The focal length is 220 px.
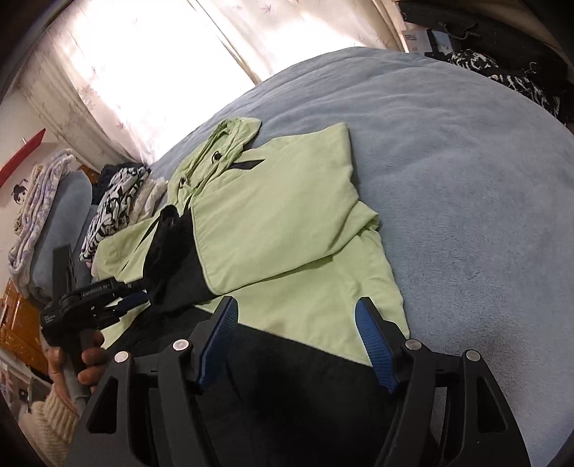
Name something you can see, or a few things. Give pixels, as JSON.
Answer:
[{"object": "blue blanket", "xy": [466, 179]}, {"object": "hem", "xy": [287, 366]}, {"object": "bright curtained window", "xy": [161, 64]}]

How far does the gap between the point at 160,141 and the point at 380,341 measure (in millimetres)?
2074

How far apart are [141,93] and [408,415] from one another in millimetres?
2046

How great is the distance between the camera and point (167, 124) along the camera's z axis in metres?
1.410

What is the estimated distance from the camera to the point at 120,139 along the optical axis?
1340mm

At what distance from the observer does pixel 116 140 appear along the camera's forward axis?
1.310 m

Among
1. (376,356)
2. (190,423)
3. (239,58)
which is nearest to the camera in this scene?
(190,423)

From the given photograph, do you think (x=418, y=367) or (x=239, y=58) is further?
(x=239, y=58)

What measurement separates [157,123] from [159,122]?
0.95 inches

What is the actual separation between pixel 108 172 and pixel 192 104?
0.883 m

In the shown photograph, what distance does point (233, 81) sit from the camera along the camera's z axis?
4.043 feet

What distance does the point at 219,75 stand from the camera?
117.7 centimetres

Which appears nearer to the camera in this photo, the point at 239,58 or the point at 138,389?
the point at 138,389

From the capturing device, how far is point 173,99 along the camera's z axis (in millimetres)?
1257

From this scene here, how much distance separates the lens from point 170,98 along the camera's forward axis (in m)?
1.243

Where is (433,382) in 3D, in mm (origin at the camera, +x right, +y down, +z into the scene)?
(48, 46, 52)

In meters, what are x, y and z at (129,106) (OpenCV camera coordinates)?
(-1.323, -1.146, 1.190)

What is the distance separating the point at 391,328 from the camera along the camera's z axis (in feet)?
0.282
